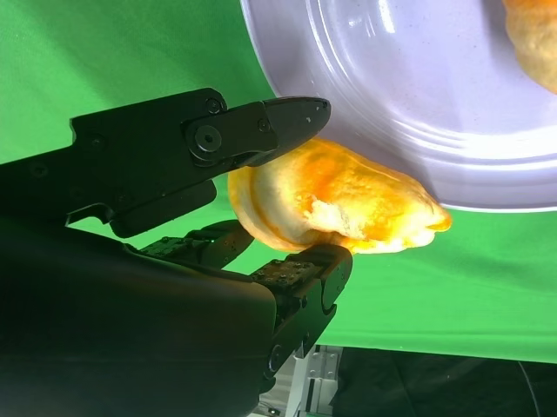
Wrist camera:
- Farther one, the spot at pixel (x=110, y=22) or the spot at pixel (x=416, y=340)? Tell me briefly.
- the spot at pixel (x=416, y=340)
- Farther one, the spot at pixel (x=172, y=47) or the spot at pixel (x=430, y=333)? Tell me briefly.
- the spot at pixel (x=430, y=333)
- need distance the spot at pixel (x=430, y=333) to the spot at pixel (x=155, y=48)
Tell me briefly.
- Estimated: 0.318 meters.
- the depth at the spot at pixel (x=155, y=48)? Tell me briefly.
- Looks like 0.155 meters.
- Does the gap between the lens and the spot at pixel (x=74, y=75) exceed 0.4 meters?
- no
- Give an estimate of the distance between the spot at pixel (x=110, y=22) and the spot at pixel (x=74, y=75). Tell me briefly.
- About 0.045 meters.
